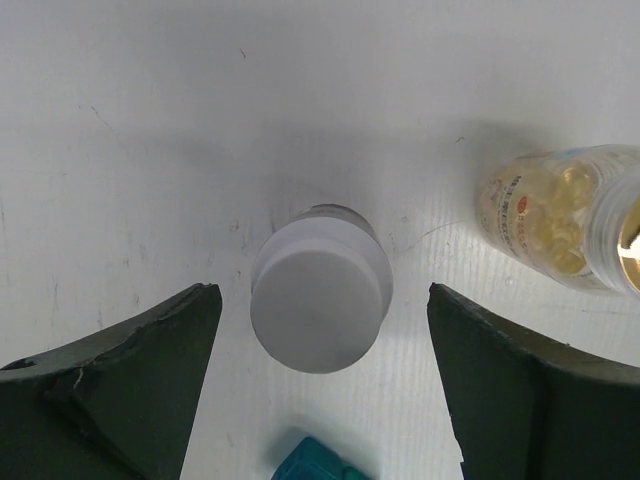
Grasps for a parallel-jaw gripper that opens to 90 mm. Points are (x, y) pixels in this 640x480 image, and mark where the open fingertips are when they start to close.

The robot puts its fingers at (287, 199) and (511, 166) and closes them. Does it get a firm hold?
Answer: No

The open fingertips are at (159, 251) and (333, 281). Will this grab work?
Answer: No

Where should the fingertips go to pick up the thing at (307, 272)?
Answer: [[233, 256], [415, 294]]

